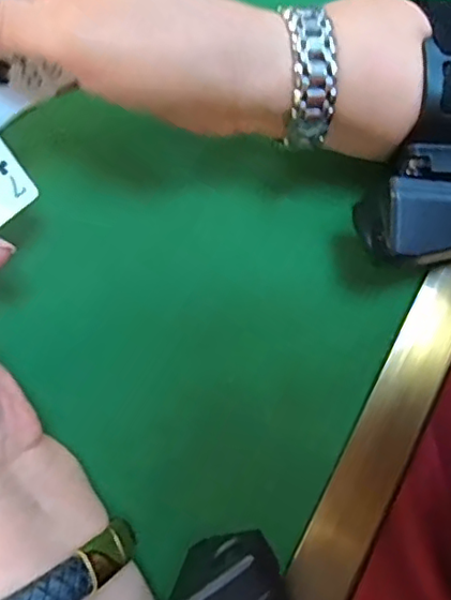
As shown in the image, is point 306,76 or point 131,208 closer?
point 306,76

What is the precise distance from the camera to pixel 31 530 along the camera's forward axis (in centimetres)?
21.2

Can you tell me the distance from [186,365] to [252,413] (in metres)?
0.034

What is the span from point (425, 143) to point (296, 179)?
6.6 cm

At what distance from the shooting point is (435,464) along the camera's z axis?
0.393 meters

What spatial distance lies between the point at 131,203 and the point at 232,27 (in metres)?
0.107

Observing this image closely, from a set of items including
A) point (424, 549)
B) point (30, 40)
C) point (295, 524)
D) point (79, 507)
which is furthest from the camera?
point (424, 549)

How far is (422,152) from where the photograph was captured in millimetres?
236

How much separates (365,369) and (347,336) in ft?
0.051

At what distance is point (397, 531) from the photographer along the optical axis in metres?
0.383

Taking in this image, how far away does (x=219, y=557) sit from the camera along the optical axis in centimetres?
21.8

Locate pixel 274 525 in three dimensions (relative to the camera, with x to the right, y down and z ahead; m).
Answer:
(0.020, 0.086, 0.264)

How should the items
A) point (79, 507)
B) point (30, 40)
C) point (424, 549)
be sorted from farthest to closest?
point (424, 549) > point (79, 507) > point (30, 40)

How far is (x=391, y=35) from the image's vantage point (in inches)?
8.38

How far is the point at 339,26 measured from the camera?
8.35 inches

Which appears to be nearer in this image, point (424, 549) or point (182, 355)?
point (182, 355)

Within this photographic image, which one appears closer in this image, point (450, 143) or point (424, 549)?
point (450, 143)

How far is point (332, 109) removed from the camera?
0.723 ft

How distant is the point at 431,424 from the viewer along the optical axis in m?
0.397

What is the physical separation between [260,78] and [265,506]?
166mm

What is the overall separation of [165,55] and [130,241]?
106mm

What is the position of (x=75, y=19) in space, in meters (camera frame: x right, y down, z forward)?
(-0.048, -0.090, 0.195)

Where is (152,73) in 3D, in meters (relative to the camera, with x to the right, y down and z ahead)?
(-0.024, -0.075, 0.201)
